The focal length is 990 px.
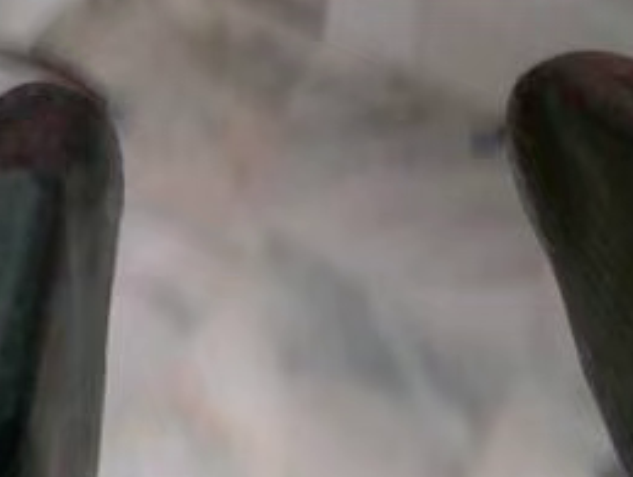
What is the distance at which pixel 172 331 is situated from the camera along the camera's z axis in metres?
0.938

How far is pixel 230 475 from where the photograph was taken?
2.811 feet

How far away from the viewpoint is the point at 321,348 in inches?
37.57

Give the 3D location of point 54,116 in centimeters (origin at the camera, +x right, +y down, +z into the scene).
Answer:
(-2.4, -1.1, 8.9)

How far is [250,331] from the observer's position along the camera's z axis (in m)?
0.954

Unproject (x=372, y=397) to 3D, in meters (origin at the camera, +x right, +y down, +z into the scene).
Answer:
(0.050, 0.145, 0.931)

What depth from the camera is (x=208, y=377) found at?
913 mm

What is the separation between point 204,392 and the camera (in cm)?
90.0

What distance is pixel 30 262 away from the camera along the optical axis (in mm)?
62

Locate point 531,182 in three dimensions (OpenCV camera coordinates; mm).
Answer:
(22, -6, 101)

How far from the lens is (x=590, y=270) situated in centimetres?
8.8

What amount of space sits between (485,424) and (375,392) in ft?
0.340

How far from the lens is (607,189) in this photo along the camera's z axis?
0.269ft
